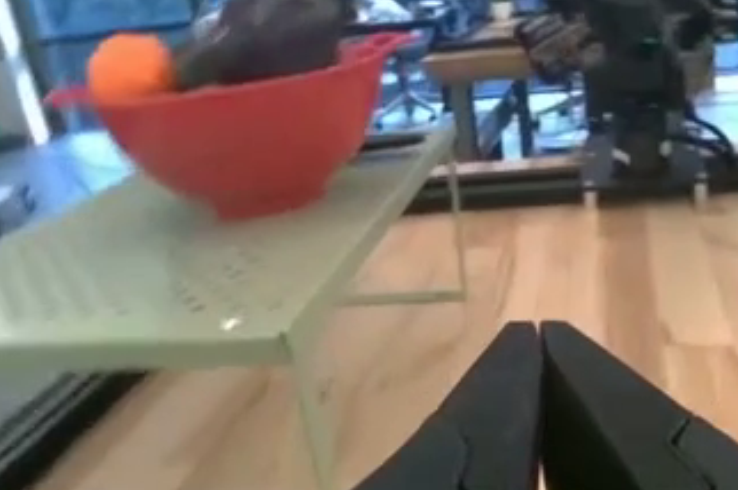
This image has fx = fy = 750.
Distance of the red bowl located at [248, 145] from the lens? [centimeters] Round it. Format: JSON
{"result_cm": 35}

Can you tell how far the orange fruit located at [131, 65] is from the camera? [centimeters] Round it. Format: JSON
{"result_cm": 35}

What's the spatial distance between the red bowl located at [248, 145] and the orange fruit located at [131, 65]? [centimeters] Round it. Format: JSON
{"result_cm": 7}

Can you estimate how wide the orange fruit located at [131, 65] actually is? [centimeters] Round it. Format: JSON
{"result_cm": 4}

